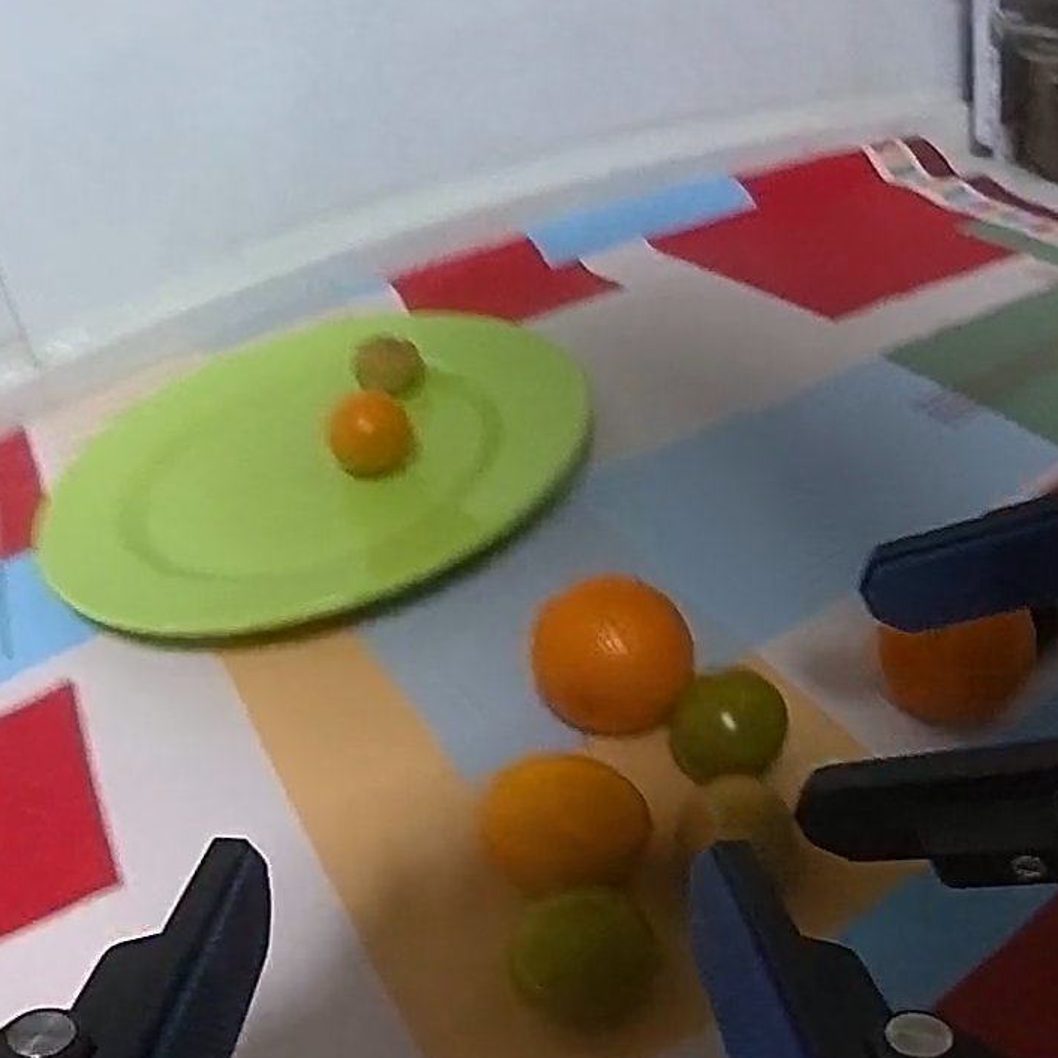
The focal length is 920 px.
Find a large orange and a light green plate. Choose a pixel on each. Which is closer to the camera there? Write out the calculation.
Large orange: at (609, 643), depth ≈ 20.9 cm
Light green plate: at (209, 516), depth ≈ 33.8 cm
Compare the depths: 20.9 < 33.8
Closer to the camera: large orange
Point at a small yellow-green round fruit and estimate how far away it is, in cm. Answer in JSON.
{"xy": [583, 955], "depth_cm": 16.3}
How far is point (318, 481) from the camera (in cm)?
34.2
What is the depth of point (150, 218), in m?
0.41
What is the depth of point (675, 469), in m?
0.32
